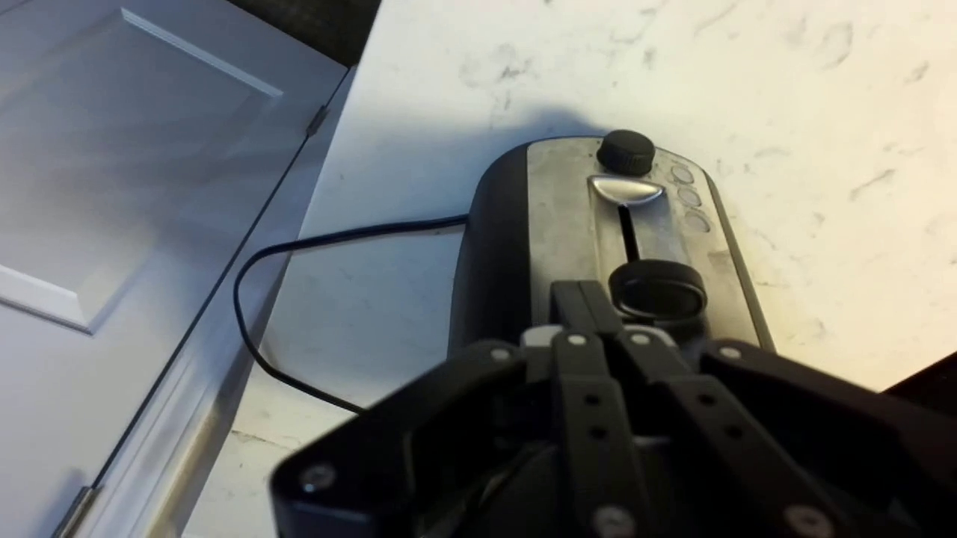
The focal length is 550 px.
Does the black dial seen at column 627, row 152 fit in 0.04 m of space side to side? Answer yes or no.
Yes.
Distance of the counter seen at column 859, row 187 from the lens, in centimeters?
~34.3 cm.
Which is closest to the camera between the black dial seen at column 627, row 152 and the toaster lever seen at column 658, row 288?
The toaster lever.
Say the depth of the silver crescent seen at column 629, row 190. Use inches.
~10.9 in.
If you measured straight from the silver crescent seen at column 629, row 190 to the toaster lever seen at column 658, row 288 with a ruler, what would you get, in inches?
~2.9 in.
